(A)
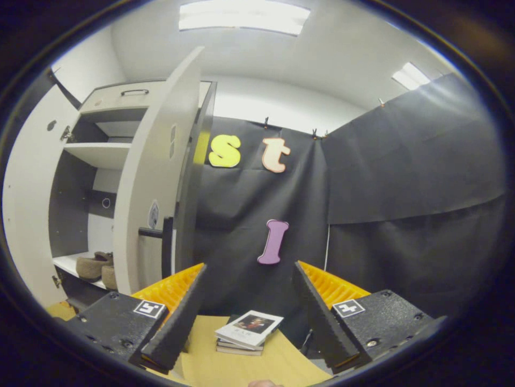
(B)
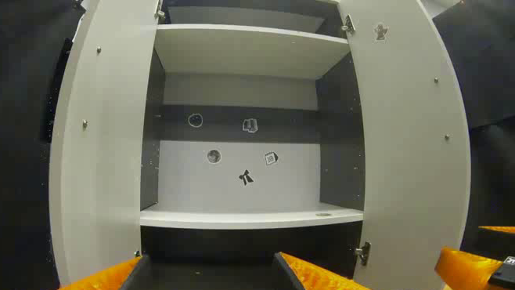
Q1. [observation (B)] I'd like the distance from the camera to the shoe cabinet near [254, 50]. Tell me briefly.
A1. About 598 millimetres.

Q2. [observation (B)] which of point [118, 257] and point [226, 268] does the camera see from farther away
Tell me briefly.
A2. Point [226, 268], by depth.

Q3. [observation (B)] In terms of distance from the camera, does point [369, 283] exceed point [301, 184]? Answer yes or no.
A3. No.

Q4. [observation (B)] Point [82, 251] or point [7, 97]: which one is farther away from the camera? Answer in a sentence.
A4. It's point [7, 97].

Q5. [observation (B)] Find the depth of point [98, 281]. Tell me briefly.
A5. Depth: 91 millimetres.

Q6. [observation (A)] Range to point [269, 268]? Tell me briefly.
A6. 850 millimetres.

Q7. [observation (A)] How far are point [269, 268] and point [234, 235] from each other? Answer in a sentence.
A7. The distance is about 282 millimetres.

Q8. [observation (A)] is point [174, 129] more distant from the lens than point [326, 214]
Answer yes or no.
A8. No.

